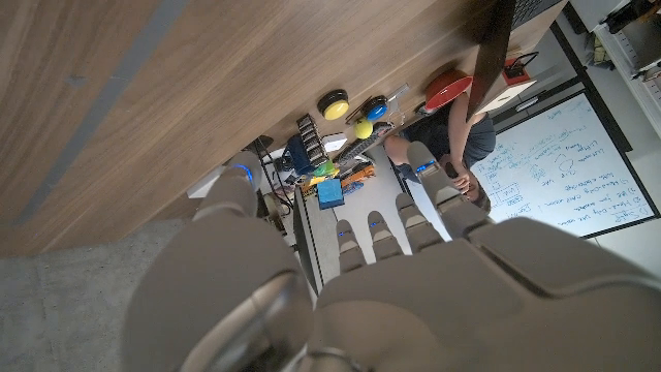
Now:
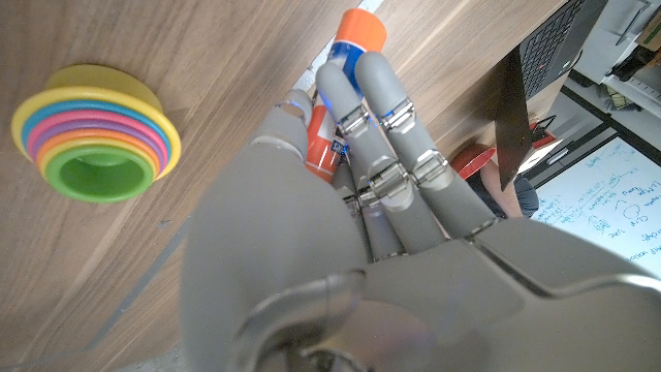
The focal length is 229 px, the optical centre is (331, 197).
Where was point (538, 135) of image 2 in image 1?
[515, 72]
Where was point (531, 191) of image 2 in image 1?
[491, 133]
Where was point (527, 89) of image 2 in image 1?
[520, 10]
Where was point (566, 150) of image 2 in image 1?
[536, 99]
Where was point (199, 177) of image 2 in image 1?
[113, 19]
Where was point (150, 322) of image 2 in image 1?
[91, 205]
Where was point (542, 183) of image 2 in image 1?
[505, 129]
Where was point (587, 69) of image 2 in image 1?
[584, 11]
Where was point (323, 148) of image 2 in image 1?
out of view
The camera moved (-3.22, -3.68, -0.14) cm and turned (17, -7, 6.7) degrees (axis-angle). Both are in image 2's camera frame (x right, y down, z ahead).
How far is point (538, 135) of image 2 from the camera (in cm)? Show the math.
Match in image 1: (515, 72)
Lens distortion: small, but non-square pixels can throw off triangulation
Estimated depth ≈ 81.6 cm
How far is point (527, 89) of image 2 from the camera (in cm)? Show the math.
Match in image 1: (520, 10)
Lens distortion: small, but non-square pixels can throw off triangulation
Estimated depth ≈ 63.4 cm
